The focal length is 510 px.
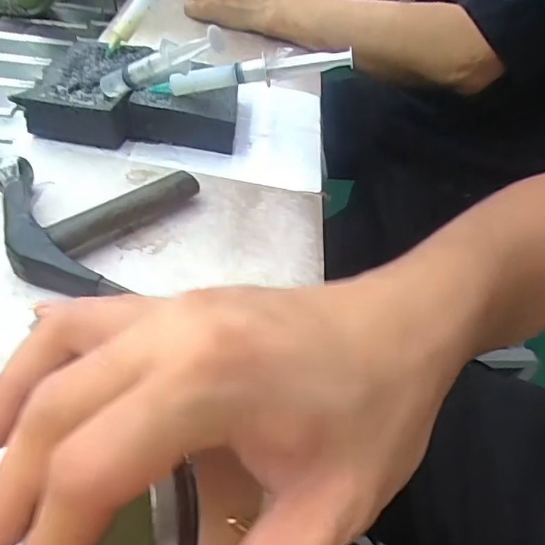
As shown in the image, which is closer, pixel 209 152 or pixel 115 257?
pixel 115 257

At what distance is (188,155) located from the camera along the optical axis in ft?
1.390

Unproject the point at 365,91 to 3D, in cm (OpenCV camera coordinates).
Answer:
(11.7, -22.8, 64.1)

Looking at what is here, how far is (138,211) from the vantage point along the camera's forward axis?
13.33 inches

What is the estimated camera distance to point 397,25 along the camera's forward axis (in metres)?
0.546

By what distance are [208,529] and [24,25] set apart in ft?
2.645

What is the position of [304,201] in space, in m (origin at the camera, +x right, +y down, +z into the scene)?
(0.025, -0.055, 0.392)

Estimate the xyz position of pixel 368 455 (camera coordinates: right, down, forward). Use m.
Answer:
(0.028, 0.053, 0.146)

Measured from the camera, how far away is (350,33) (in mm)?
570

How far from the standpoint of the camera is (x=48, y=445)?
0.148 metres

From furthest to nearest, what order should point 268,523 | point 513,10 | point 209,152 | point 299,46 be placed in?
point 299,46 → point 513,10 → point 209,152 → point 268,523

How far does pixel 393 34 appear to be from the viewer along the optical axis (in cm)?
55.3

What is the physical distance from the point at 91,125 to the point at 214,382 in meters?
0.329

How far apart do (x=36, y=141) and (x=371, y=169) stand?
1.747ft

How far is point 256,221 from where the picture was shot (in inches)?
14.38

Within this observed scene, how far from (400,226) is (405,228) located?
0.011 metres

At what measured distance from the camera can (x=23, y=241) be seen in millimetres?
300

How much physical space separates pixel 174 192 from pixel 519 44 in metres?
0.426

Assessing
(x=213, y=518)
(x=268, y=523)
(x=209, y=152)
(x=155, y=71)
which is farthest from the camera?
(x=209, y=152)

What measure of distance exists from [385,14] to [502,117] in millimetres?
279

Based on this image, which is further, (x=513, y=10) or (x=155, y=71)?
(x=513, y=10)

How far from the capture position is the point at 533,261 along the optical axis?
9.32 inches

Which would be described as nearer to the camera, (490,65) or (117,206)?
(117,206)
